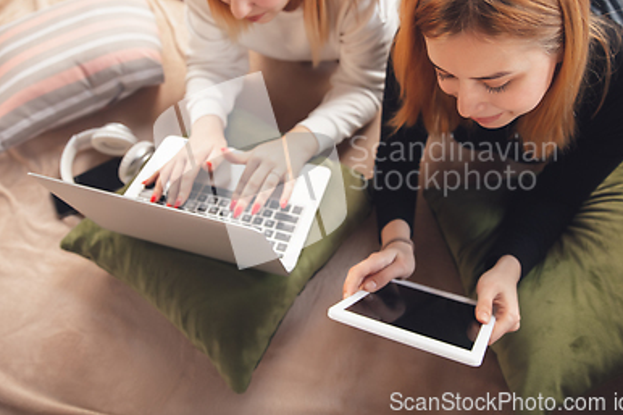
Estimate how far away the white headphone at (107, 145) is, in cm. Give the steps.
Edge pixels: (62, 151), (153, 152)
True size parallel to the image plane ≈ 18.9 cm
Apparent size = √((153 − 62)² + (152 − 151)²) = 91 px
Focal length ≈ 470 px
Distance = focal length × true size / apparent size = 470 × 18.9 / 91 = 97.6 cm
